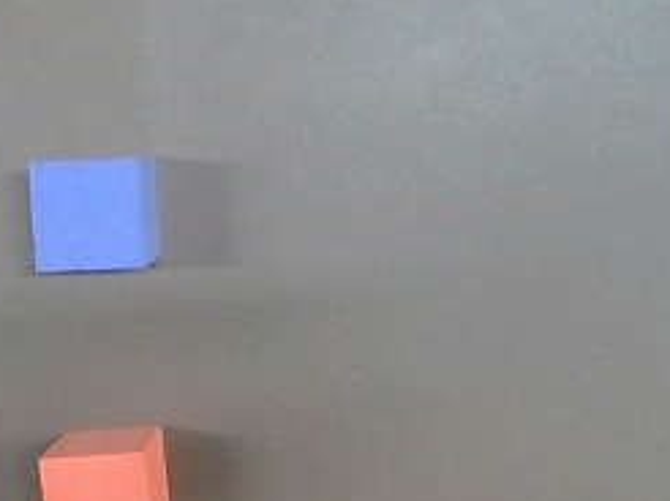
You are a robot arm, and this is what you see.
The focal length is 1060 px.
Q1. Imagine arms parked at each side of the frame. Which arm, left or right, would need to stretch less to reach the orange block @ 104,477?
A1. left

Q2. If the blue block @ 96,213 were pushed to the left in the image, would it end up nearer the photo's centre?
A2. no

